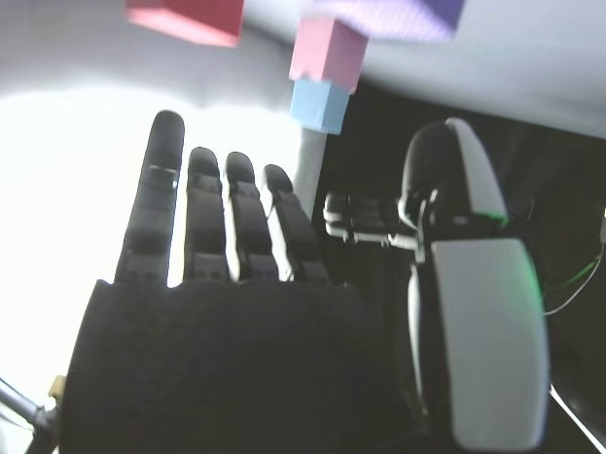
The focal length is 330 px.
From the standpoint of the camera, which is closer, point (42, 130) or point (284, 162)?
point (42, 130)

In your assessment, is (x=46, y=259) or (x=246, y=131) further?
(x=246, y=131)

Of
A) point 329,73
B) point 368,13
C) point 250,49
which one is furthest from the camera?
point 250,49

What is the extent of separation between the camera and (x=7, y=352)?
554 millimetres

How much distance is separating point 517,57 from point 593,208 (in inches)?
25.35

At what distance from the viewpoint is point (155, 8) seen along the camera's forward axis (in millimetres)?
221

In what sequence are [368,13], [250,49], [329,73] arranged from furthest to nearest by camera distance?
[250,49]
[329,73]
[368,13]

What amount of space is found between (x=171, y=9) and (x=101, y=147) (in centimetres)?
44.2

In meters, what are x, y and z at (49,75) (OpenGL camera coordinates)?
(-0.380, 0.227, -0.498)

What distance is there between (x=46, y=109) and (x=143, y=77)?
163 millimetres

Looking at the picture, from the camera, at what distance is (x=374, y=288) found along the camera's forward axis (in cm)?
113.2

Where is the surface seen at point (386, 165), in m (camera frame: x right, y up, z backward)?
(0.277, 0.202, -1.077)

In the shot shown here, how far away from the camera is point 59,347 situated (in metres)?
0.61

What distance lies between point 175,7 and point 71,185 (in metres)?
0.46

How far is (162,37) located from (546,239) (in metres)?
1.01

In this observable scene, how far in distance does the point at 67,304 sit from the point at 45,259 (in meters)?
0.10

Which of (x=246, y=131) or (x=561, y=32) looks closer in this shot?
(x=561, y=32)

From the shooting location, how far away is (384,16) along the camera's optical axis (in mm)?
209

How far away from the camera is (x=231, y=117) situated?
75.2 centimetres

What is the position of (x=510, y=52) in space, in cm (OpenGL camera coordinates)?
(22.4, 19.0, -34.7)

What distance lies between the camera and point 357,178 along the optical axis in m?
1.11

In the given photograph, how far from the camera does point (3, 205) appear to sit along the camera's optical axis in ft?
1.64

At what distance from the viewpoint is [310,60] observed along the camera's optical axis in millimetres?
477
